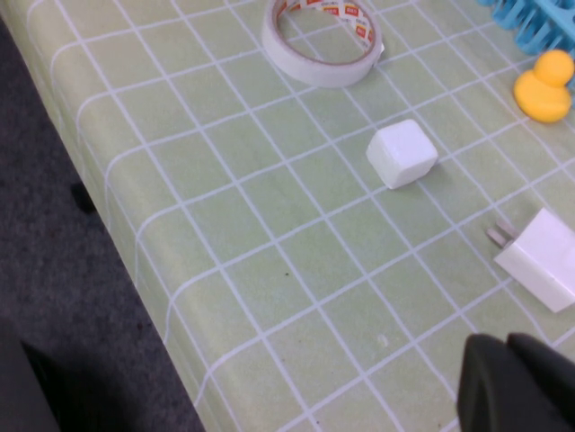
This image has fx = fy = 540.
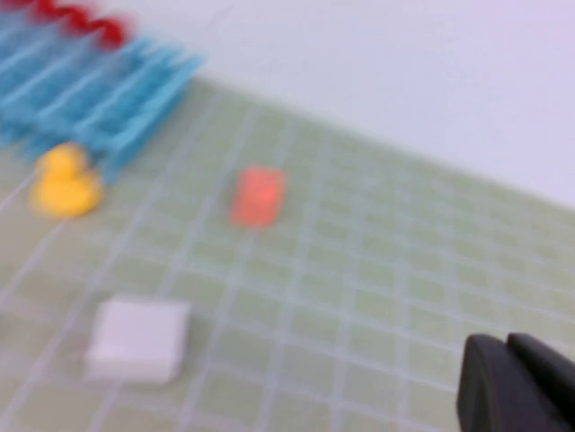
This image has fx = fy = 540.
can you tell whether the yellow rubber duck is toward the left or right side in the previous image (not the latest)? right
